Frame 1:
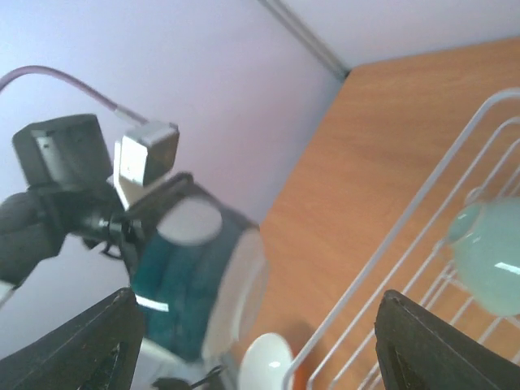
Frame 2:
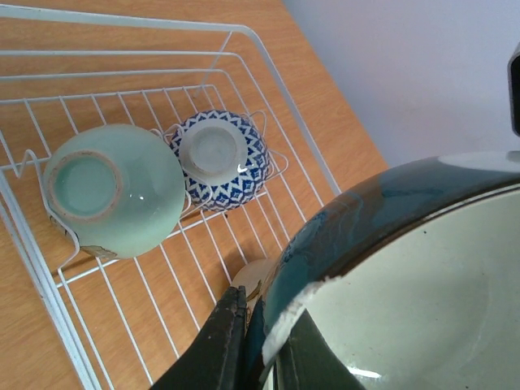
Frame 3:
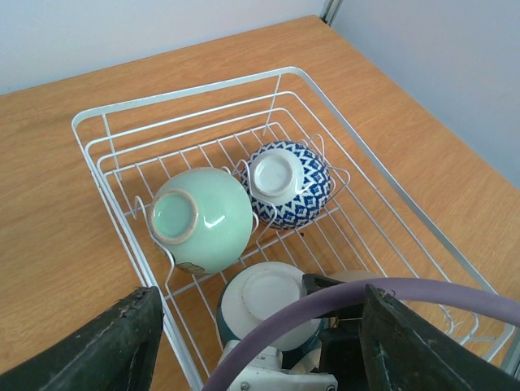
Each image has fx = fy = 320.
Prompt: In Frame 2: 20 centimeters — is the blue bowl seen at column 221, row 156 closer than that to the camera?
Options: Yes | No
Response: No

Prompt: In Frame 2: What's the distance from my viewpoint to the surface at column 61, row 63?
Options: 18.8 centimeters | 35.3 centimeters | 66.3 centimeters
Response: 35.3 centimeters

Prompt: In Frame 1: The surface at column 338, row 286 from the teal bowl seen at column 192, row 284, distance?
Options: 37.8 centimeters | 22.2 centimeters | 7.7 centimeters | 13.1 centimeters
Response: 37.8 centimeters

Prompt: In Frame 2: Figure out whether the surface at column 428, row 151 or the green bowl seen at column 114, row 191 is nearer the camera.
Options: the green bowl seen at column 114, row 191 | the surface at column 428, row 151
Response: the green bowl seen at column 114, row 191

